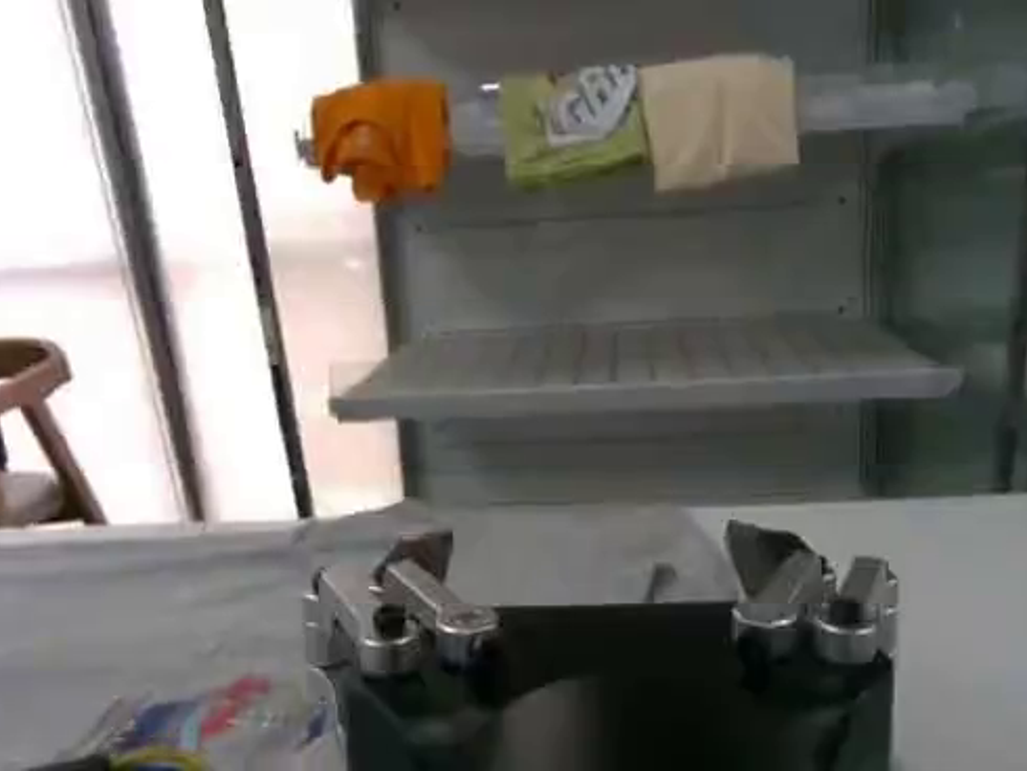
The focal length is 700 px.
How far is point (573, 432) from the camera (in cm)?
138.1
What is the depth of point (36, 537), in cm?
49.6
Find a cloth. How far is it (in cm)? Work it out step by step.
Pixel: (722, 99)
Opposite edges: (649, 130), (796, 109)
Apparent size = √((796 − 649)² + (130 − 109)²) = 148 px
True size ≈ 18.9 cm
Distance from the camera = focal length × true size / apparent size = 700 × 18.9 / 148 = 89.4 cm
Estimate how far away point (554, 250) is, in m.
1.319
